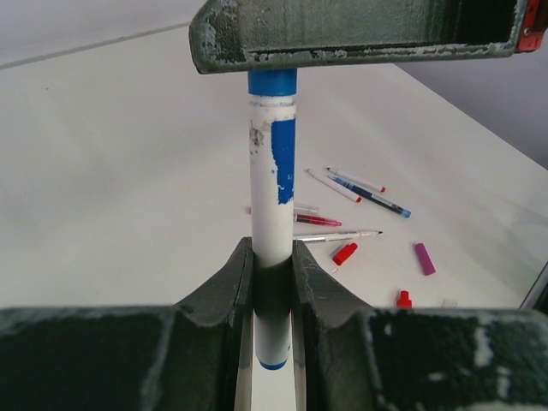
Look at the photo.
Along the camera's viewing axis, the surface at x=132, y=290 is 33 centimetres out.
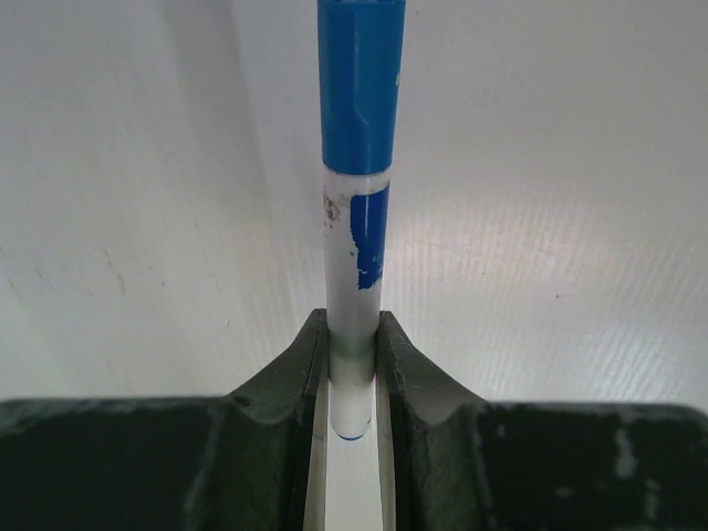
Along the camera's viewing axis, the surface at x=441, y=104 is 13 centimetres out.
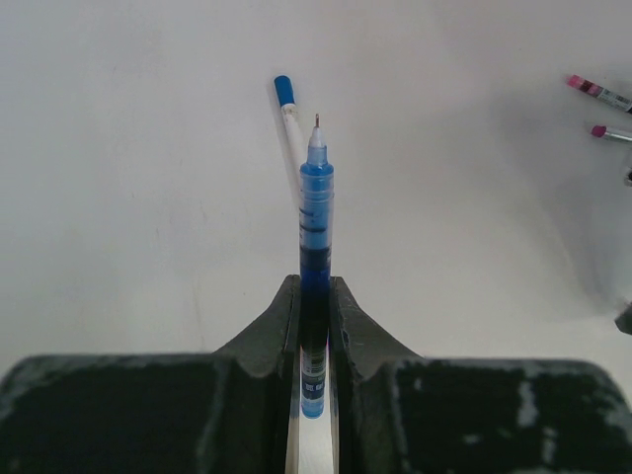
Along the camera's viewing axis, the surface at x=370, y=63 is 38 centimetres out.
